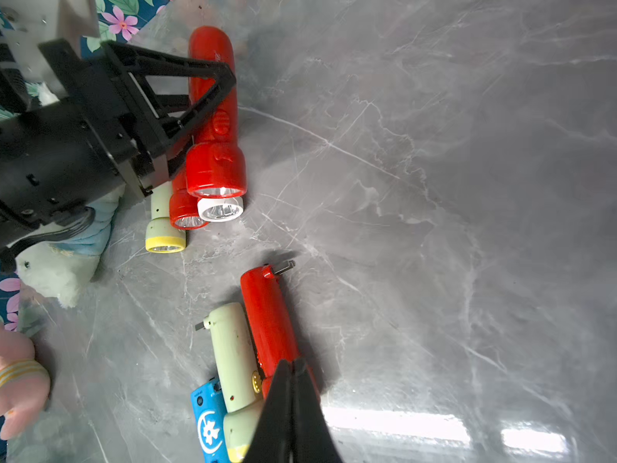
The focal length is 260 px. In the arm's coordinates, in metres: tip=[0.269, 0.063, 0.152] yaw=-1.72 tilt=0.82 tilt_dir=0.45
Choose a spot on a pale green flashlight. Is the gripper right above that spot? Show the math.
Pale green flashlight: pixel (233, 352)
Spot straight below the gripper: (375, 321)
Error right in the image ≈ -0.124 m
Error up in the image ≈ -0.033 m
Image right, in the arm's axes = (cos(yaw), sin(yaw)) = (cos(-1.72), sin(-1.72)) = (-0.149, -0.989)
Image up, in the arm's axes = (-sin(yaw), cos(yaw)) = (0.989, -0.149)
Move = error right * image right + error up * image up = -0.124 * (-0.149, -0.989) + (-0.033) * (0.989, -0.149) = (-0.014, 0.128) m
Target = tip + move = (0.269, 0.063) + (-0.014, 0.128) = (0.255, 0.191) m
Distance to move = sqrt((-0.014)^2 + 0.128^2) = 0.129 m
Lined up (within 0.02 m)? 0.129 >= 0.02, so no
